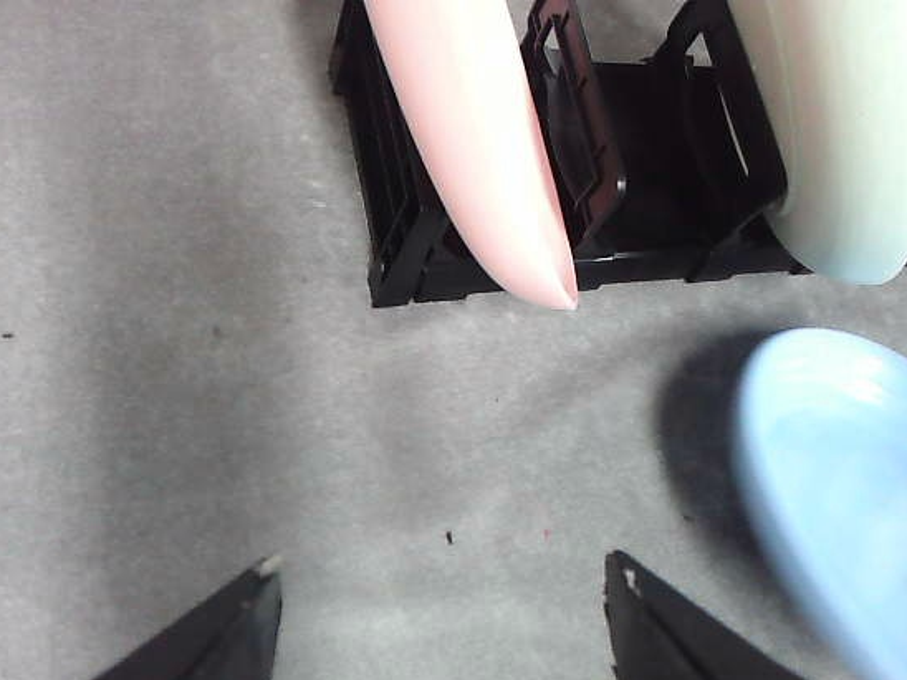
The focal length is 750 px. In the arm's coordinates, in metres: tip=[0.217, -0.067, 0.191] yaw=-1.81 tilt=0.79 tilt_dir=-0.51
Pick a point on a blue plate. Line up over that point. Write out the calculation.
Blue plate: pixel (846, 429)
Going straight down, the gripper lands at: (328, 654)
Offset right in the picture: about 0.246 m
Offset up in the picture: about 0.107 m
Picture right, in the arm's axes = (cos(yaw), sin(yaw)) = (cos(-1.81), sin(-1.81)) = (-0.237, -0.972)
Picture up, in the arm's axes = (-sin(yaw), cos(yaw)) = (0.972, -0.237)
Move = offset right * picture right + offset up * picture up = 0.246 * (-0.237, -0.972) + 0.107 * (0.972, -0.237) = (0.046, -0.264) m
New position = tip + move = (0.217, -0.067) + (0.046, -0.264) = (0.263, -0.331) m
Distance to move = sqrt(0.046^2 + (-0.264)^2) = 0.268 m
Lined up before moving (within 0.02 m)? 0.268 >= 0.02, so no
